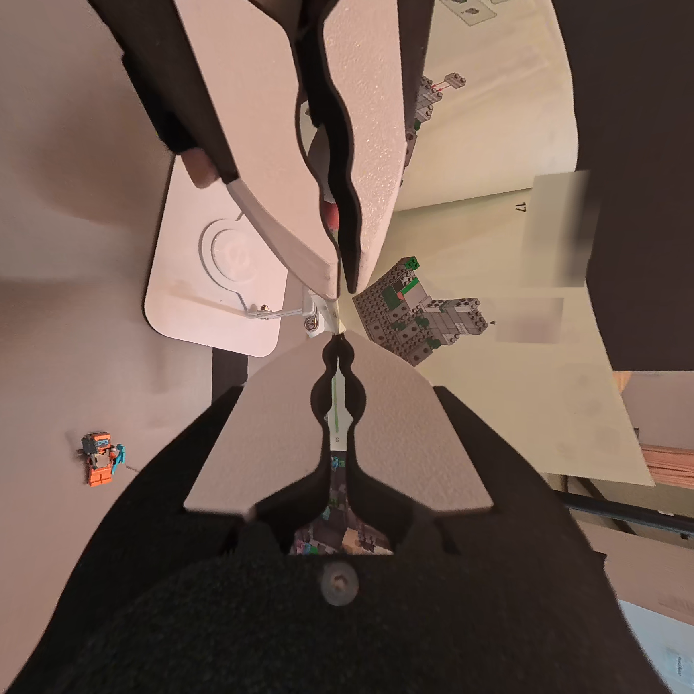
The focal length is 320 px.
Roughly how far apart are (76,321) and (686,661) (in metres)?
5.250

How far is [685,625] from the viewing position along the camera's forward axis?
301.7 centimetres

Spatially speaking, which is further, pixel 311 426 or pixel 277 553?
pixel 311 426

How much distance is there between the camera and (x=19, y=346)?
0.249 m

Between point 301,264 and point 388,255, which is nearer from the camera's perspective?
point 301,264

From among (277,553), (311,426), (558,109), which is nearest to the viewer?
(277,553)

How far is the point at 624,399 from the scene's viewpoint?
3861 millimetres

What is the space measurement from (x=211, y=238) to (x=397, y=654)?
40.0 cm

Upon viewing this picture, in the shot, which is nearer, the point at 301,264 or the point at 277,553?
the point at 277,553

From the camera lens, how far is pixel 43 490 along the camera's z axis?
0.255 metres

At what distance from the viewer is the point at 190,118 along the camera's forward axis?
0.086m

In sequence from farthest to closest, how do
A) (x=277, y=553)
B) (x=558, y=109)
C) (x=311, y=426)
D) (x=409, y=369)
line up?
(x=558, y=109), (x=409, y=369), (x=311, y=426), (x=277, y=553)

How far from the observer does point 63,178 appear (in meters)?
0.275

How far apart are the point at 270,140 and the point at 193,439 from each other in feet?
0.283

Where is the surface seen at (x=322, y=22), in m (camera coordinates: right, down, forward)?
(-0.007, -0.090, 0.093)

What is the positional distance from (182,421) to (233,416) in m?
0.306

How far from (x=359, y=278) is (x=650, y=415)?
4929 mm

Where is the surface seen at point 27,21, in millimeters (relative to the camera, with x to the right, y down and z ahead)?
(-257, -261, 263)

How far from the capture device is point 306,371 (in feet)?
0.336

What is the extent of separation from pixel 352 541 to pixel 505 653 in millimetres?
325

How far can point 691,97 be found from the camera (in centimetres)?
21.5

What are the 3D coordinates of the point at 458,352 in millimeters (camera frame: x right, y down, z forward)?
(75, 4, 221)

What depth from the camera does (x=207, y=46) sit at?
83 millimetres
